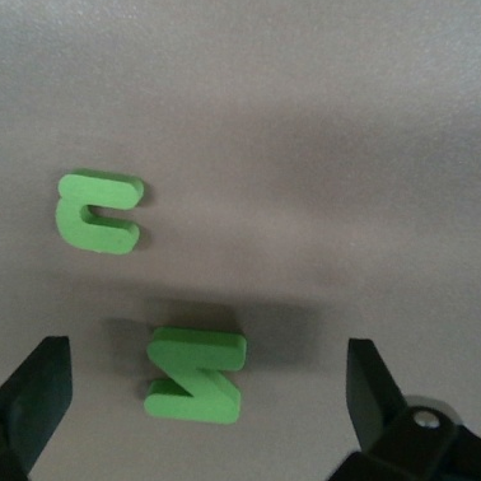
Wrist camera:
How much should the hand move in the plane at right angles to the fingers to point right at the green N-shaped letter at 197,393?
Shift 0.3 cm left and 0.7 cm down.
